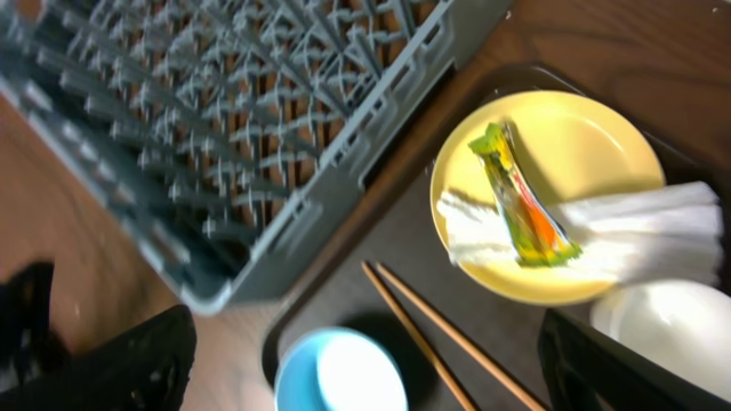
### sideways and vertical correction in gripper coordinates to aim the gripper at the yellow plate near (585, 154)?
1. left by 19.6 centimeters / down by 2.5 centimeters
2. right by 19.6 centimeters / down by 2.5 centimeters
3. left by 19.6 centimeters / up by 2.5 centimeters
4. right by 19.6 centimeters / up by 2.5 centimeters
2.

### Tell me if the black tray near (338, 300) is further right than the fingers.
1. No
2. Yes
1.

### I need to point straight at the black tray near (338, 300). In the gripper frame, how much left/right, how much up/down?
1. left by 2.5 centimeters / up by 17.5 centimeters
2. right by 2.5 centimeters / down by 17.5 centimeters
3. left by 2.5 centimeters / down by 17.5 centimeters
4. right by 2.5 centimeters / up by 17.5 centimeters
3.

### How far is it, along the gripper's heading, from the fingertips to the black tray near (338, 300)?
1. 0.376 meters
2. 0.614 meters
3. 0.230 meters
3.

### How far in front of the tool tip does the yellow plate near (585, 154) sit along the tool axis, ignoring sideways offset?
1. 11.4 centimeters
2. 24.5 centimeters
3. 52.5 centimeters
2.

